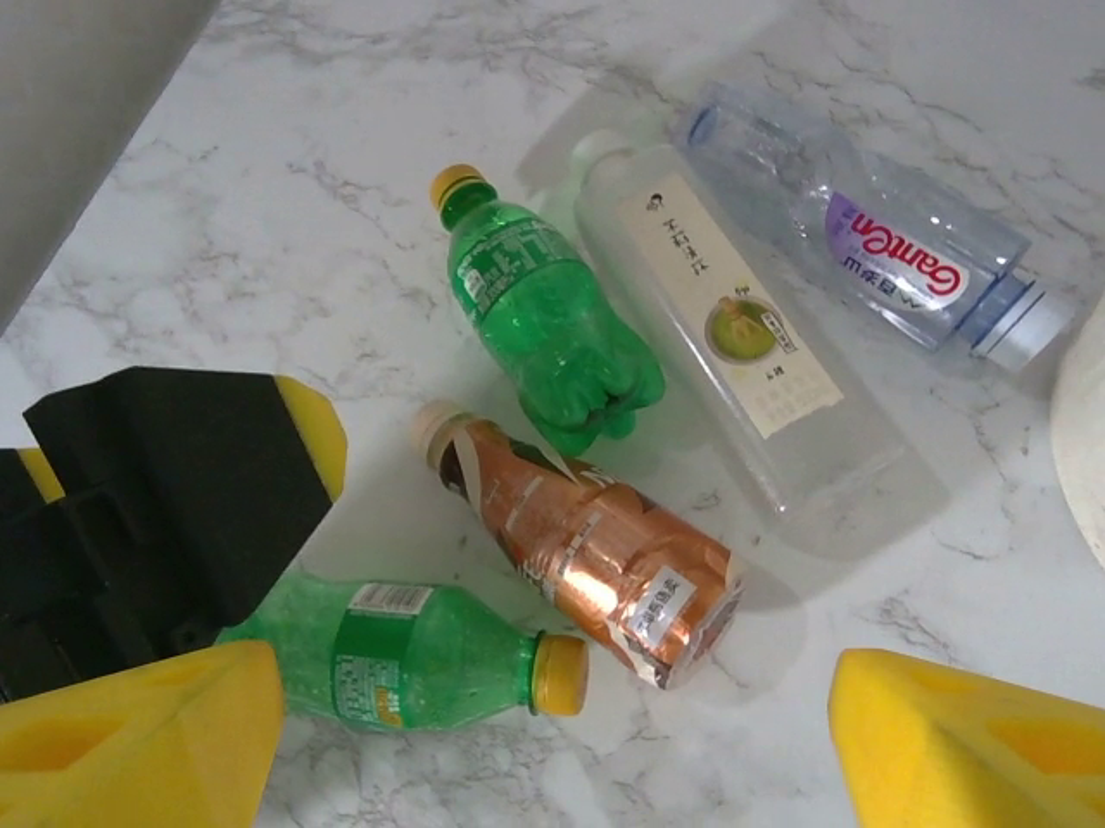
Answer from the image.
Is the green bottle at (x=584, y=371) too wide for gripper fingers that max out at 100 mm? Return a boolean.
false
Which vertical direction in the image is the green bottle at (x=584, y=371) from the copper-orange labelled bottle at (x=646, y=585)? Answer up or down.
up
